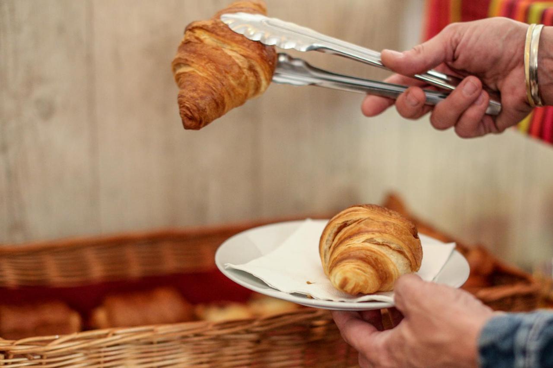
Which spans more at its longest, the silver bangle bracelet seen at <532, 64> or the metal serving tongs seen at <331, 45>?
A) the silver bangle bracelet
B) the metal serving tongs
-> B
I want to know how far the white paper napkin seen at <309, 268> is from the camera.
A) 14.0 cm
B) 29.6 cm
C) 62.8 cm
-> C
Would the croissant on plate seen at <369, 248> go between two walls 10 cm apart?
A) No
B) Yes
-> B
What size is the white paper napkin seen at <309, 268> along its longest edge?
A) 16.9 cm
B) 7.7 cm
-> A
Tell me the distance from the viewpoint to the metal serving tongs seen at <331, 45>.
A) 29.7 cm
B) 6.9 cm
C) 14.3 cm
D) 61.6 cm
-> D
